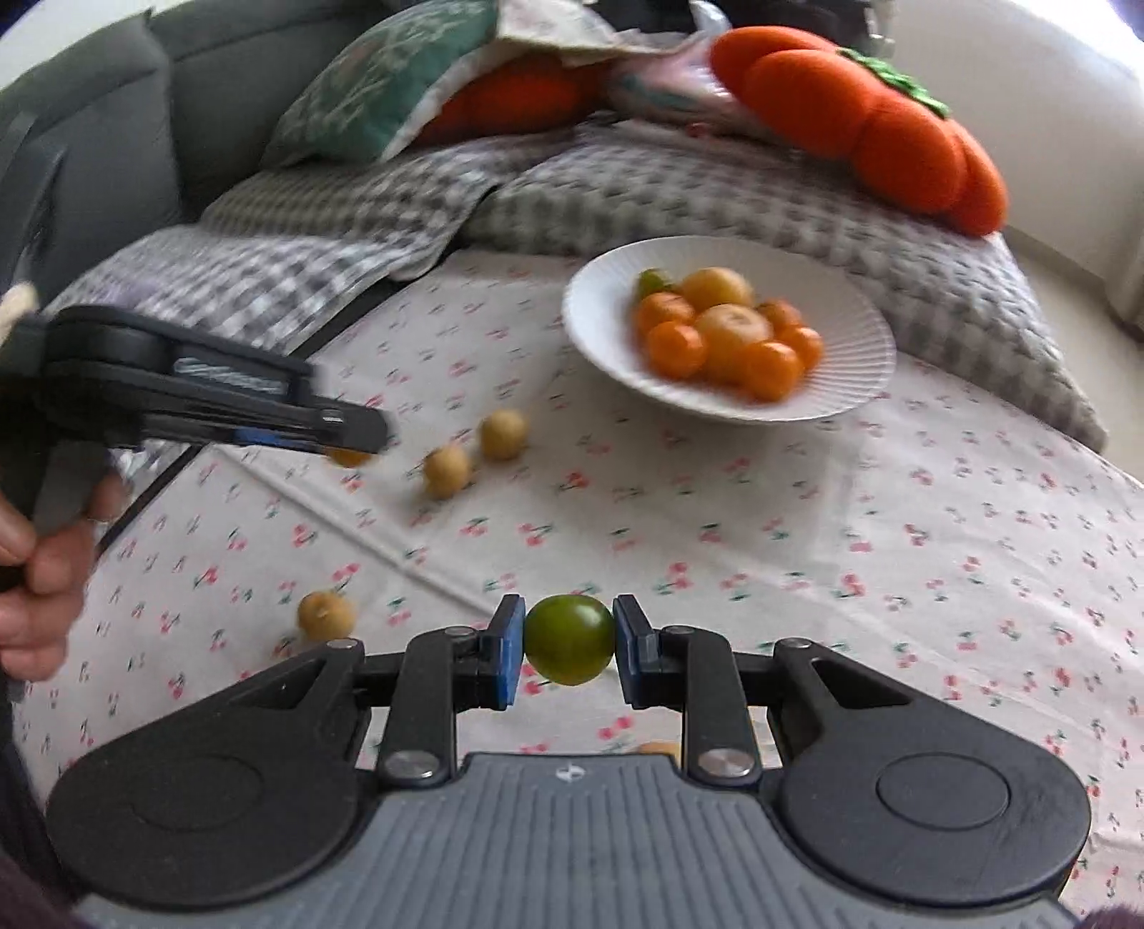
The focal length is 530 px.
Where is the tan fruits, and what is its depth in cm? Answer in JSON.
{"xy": [447, 470], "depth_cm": 26.9}
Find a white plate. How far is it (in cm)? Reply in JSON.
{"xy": [594, 301], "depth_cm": 33.4}
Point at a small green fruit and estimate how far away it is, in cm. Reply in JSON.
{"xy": [570, 638], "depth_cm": 12.9}
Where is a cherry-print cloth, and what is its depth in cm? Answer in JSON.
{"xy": [823, 558], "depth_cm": 24.0}
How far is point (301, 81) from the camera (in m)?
0.610
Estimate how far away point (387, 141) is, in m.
0.445
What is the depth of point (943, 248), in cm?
34.1
